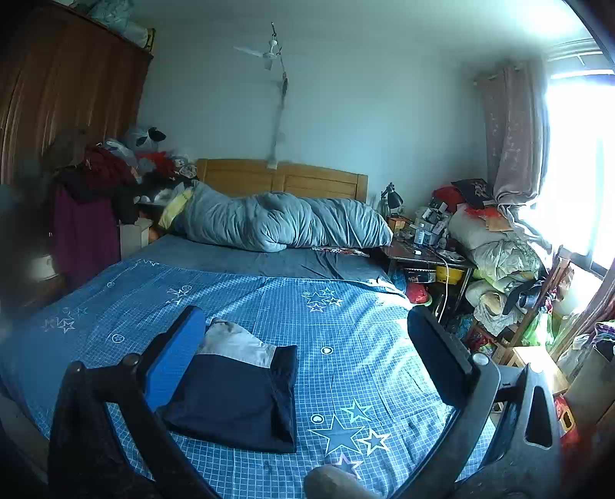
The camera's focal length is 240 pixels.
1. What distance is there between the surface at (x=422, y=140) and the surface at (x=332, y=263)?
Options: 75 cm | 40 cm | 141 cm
141 cm
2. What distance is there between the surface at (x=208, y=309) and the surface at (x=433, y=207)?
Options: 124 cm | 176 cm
176 cm
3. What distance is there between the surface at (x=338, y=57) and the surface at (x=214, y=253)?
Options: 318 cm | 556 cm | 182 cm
182 cm
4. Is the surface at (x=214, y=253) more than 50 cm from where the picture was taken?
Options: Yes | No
Yes
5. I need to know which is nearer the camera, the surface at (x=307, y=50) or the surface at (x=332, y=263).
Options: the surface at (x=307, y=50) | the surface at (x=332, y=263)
the surface at (x=332, y=263)
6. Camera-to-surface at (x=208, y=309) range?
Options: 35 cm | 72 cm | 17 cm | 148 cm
72 cm
